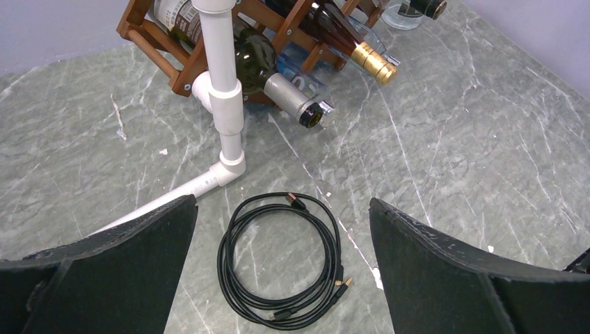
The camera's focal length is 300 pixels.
Swinging the camera right or left would put the wine rack at (x=149, y=52) closer to the centre of view. Which is it?
left
Where should a robot be, right or left of the wine rack at (x=149, y=52), to push it away from the side edge of the picture it's nearest?
left
